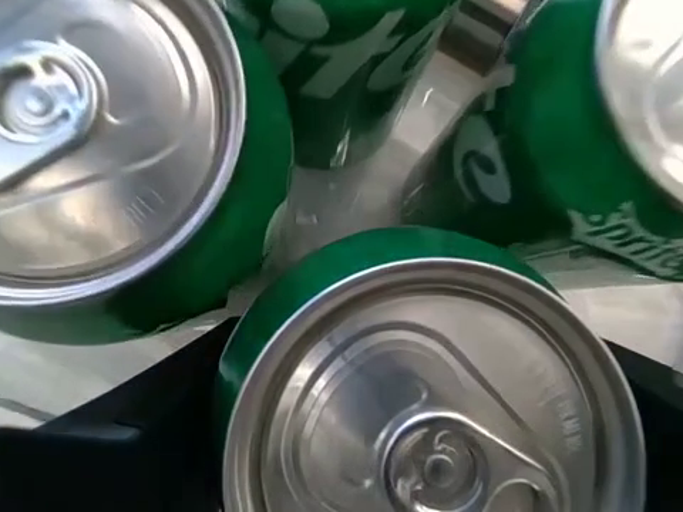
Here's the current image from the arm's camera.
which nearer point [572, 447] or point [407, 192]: Point [572, 447].
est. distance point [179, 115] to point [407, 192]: 13 centimetres.
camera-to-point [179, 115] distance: 7 centimetres.
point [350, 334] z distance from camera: 7 centimetres.
